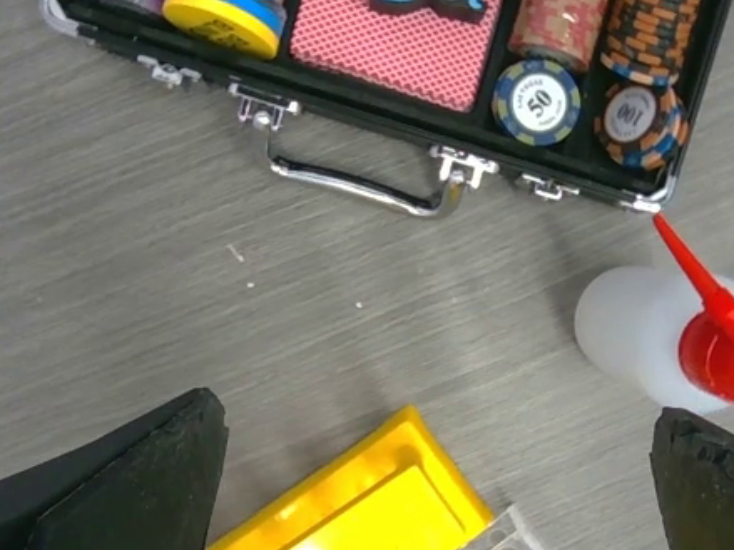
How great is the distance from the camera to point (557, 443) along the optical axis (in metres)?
0.380

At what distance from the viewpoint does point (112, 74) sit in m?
0.377

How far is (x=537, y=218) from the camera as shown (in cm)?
37.4

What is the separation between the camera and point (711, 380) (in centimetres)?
24.3

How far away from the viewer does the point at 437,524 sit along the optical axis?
0.961ft

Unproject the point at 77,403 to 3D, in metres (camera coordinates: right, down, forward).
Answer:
(-0.147, 0.067, 0.385)

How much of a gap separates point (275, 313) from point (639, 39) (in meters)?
0.222

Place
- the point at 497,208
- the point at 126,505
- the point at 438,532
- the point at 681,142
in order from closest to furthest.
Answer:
1. the point at 126,505
2. the point at 438,532
3. the point at 681,142
4. the point at 497,208

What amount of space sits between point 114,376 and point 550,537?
0.811 feet

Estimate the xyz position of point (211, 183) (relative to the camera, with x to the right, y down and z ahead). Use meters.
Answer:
(-0.077, -0.046, 0.378)

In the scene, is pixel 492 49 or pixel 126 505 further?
pixel 492 49

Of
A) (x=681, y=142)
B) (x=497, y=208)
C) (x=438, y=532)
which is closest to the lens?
(x=438, y=532)

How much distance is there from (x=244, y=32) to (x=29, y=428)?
227 mm

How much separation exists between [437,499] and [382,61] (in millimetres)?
203

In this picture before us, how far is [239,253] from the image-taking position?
379 mm

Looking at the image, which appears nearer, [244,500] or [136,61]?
[136,61]

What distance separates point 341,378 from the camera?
1.250 ft

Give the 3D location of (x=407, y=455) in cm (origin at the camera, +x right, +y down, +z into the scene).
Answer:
(2.0, 8.8, 34.8)

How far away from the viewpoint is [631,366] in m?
0.296

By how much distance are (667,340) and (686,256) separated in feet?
0.140

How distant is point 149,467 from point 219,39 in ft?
0.877

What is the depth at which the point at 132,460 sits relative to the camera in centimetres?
10.8

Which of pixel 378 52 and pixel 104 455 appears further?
pixel 378 52
